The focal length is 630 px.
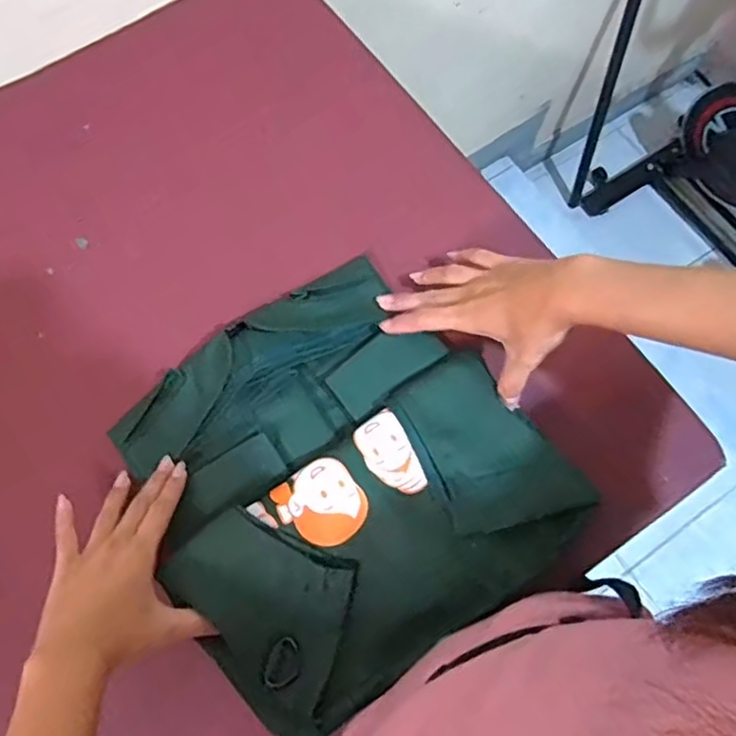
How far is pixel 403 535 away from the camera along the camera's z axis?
441mm

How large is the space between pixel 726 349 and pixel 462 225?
0.772ft

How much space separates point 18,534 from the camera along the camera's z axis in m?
0.463

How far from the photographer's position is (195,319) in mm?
551

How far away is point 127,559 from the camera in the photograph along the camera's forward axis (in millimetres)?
393

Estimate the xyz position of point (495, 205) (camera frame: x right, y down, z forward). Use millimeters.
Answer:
(110, -142, 555)

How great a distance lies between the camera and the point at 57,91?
584 mm

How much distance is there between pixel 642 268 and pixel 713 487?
103.4 centimetres

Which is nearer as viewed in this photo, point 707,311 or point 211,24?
point 707,311

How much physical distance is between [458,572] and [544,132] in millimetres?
1306

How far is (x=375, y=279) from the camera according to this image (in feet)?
1.710

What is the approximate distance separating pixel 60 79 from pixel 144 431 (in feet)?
1.240

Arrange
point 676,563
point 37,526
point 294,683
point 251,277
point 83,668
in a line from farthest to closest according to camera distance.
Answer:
1. point 676,563
2. point 251,277
3. point 37,526
4. point 294,683
5. point 83,668

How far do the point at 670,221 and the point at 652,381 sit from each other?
127.5 cm

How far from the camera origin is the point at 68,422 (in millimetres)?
498

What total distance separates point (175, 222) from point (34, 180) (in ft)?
0.438

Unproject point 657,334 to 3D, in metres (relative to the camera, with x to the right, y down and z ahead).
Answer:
(0.165, -0.020, 0.377)

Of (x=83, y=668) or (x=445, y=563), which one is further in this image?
(x=445, y=563)

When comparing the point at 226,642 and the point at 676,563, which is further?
the point at 676,563

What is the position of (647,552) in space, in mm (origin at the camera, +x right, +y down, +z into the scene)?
(509, 336, 1227)

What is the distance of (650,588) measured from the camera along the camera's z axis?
3.984 ft

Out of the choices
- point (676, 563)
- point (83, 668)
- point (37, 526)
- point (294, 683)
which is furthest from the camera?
point (676, 563)

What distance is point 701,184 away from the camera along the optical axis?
156.9cm
